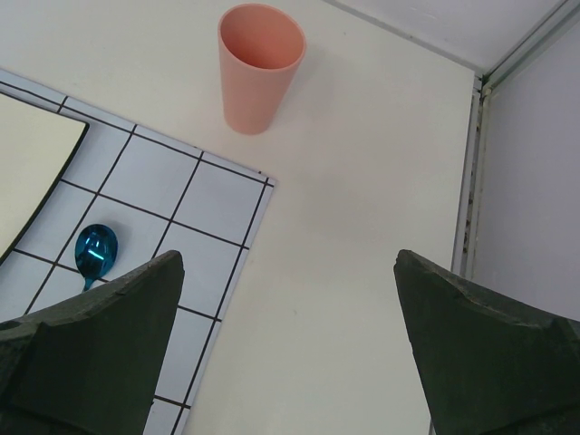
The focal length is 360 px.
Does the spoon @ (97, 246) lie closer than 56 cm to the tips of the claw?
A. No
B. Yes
B. Yes
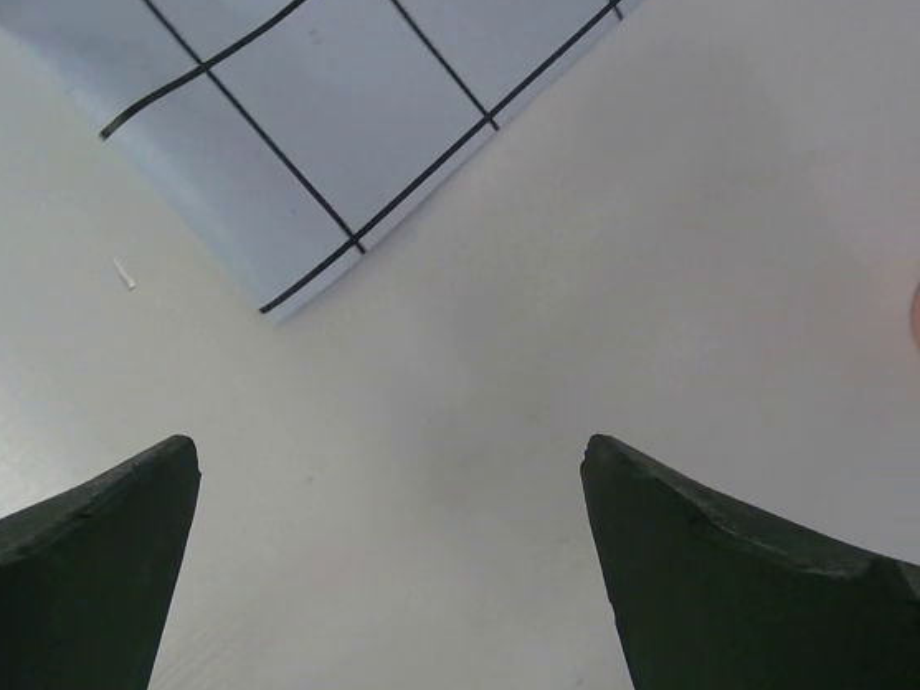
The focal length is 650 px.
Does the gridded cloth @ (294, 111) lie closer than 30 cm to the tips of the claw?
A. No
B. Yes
B. Yes
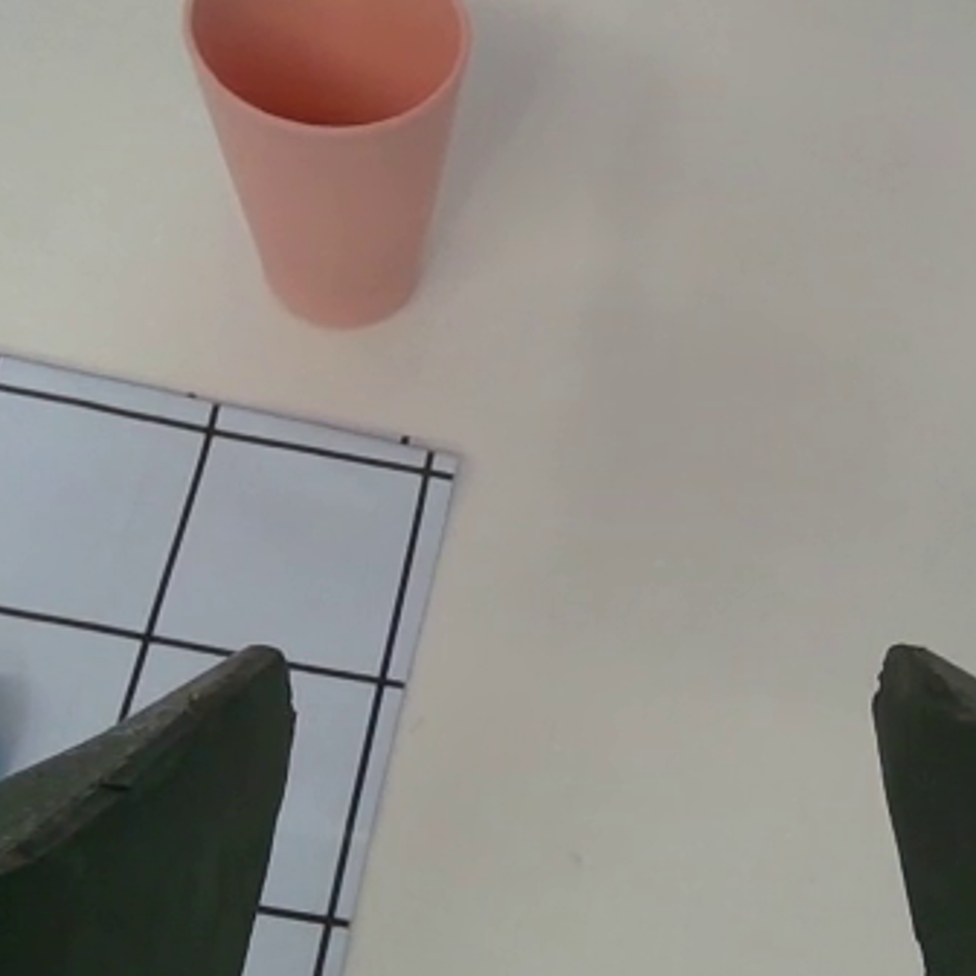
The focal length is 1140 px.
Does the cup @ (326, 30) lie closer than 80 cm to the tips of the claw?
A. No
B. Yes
B. Yes
